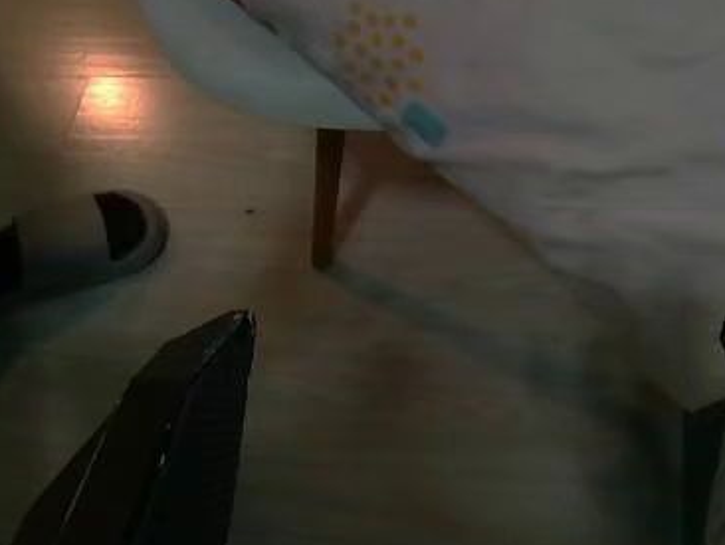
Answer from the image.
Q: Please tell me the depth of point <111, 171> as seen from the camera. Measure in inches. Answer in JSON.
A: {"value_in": 39.0}
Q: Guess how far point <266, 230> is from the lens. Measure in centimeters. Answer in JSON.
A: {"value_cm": 92.1}
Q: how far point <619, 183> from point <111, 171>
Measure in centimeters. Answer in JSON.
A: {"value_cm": 76.7}
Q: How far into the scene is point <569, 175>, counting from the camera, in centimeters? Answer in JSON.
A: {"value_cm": 36.3}
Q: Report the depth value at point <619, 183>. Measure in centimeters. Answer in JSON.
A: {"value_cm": 35.2}
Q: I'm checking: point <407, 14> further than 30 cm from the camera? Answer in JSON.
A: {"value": true}
